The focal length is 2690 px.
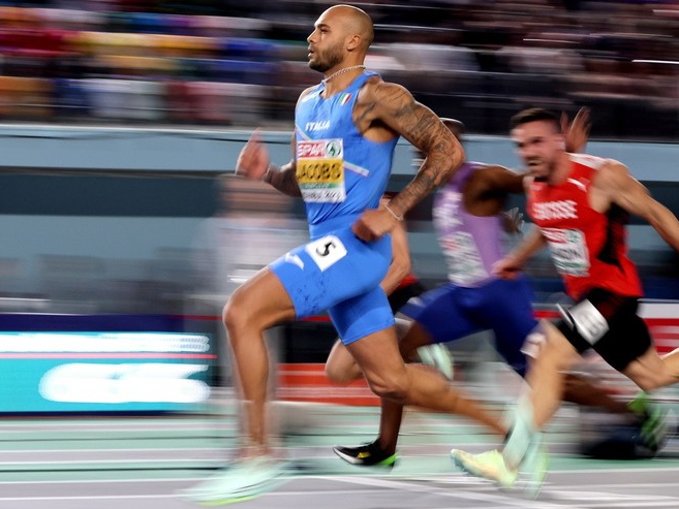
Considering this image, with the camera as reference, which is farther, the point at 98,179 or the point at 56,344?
the point at 98,179

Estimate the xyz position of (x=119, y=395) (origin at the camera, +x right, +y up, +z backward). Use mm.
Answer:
(-1738, -1118, -21285)

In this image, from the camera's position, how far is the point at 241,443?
34.7ft

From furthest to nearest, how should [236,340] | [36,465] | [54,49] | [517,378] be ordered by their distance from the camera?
1. [54,49]
2. [517,378]
3. [36,465]
4. [236,340]

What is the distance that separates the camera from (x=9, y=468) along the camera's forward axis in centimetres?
1514

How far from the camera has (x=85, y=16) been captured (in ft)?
91.8

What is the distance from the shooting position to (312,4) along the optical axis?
28350mm

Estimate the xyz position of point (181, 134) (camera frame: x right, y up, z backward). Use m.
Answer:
(-1.67, 1.27, -28.49)

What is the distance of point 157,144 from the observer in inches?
1132

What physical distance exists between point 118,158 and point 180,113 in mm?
950

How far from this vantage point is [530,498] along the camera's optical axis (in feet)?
40.0

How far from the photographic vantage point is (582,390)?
1390 centimetres

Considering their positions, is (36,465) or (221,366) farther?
(221,366)

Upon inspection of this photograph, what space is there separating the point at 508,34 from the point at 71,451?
42.3 ft

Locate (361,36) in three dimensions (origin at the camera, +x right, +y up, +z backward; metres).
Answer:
(0.09, 0.88, -10.92)

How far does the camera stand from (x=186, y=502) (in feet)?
40.1

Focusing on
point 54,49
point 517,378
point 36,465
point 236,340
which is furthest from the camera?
point 54,49

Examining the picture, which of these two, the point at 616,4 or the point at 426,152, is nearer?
the point at 426,152

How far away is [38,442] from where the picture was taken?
58.6ft

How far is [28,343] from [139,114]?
7160 millimetres

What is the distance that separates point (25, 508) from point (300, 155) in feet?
7.18

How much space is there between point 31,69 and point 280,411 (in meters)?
11.0

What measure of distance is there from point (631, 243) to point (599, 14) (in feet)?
9.99
